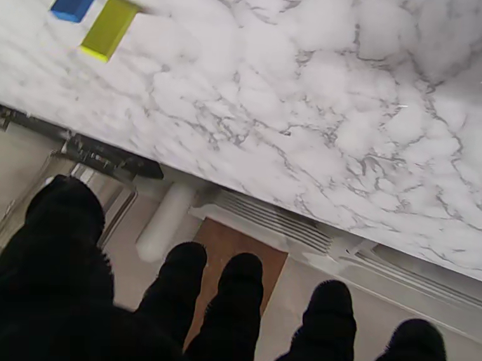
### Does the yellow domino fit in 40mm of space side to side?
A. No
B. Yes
B

